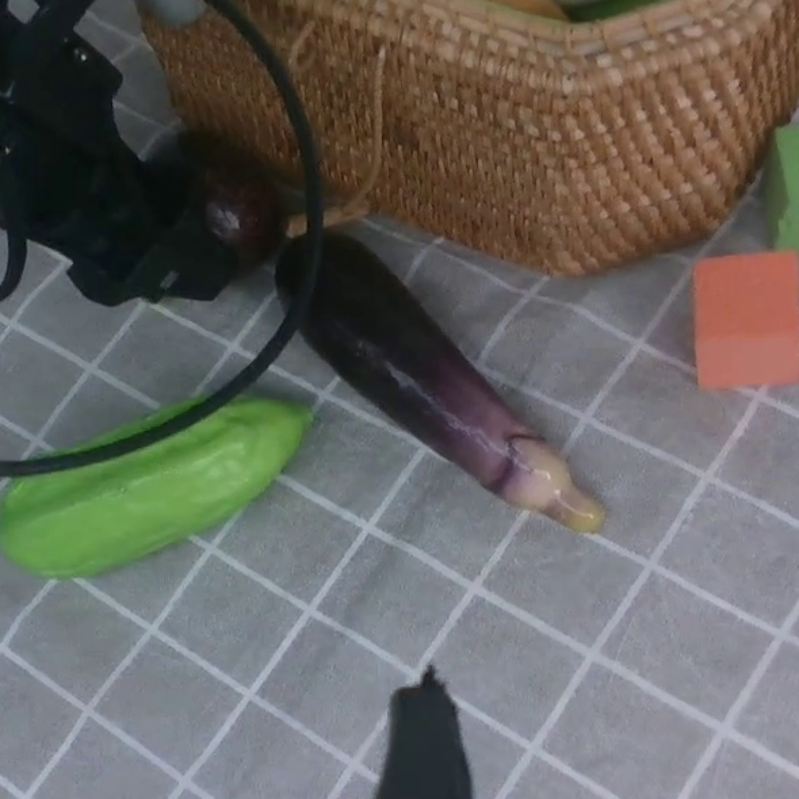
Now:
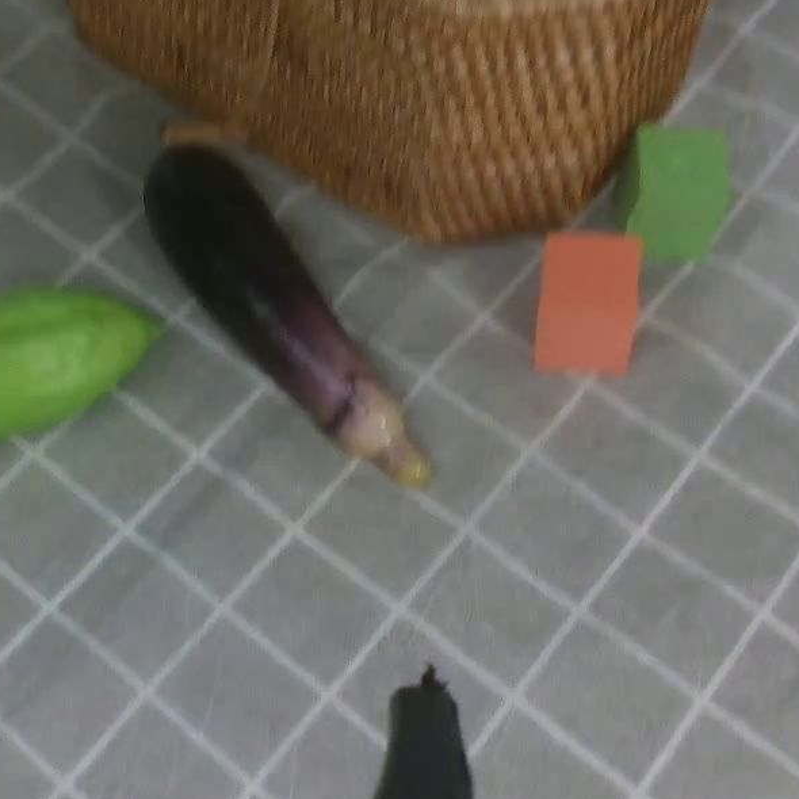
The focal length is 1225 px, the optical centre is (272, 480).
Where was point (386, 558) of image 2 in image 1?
[572, 605]
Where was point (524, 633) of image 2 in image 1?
[727, 663]
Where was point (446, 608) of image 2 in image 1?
[640, 648]
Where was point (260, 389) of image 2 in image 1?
[419, 453]
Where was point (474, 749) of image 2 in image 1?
[691, 793]
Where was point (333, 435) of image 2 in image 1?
[499, 493]
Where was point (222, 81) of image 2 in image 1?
[338, 152]
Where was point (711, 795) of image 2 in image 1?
out of view
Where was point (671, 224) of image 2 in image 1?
out of view
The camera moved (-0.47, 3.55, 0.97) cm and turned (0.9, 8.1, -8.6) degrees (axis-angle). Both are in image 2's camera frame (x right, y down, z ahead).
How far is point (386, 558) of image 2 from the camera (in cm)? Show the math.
Same point in image 1: (572, 605)
Lens distortion: small
With the camera's turn undone = (572, 605) rotated by (-0.9, -8.1, 8.6) degrees = (372, 651)
Shift in y = 651 - 558 = 93 px
Pixels from centre = 651 - 480 = 171 px
Depth = (focal length * move down - pixels from centre * move ahead) / shift = (1225 * 3.55 - 171 * 0.97) / 93 = (4348.75 - 165.87) / 93 = 4182.88 / 93 = 45.0 cm
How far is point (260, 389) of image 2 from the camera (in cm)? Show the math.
Same point in image 1: (419, 453)
Lens distortion: small
With the camera's turn undone = (419, 453) rotated by (-0.9, -8.1, 8.6) degrees = (247, 482)
Shift in y = 482 - 389 = 93 px
Pixels from centre = 482 - 480 = 2 px
Depth = (focal length * move down - pixels from centre * move ahead) / shift = (1225 * 3.55 - 2 * 0.97) / 93 = (4348.75 - 1.94) / 93 = 4346.81 / 93 = 46.7 cm
